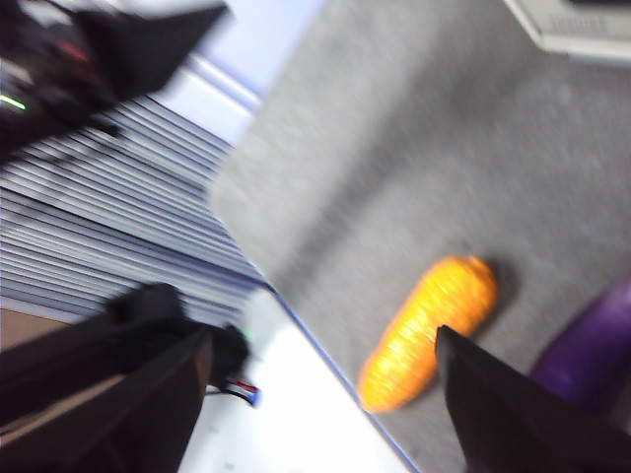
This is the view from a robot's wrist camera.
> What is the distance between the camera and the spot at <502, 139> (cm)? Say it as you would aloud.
Thirty-six centimetres.
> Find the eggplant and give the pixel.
<593, 346>
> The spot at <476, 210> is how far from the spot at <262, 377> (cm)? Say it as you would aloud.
Twenty-eight centimetres.
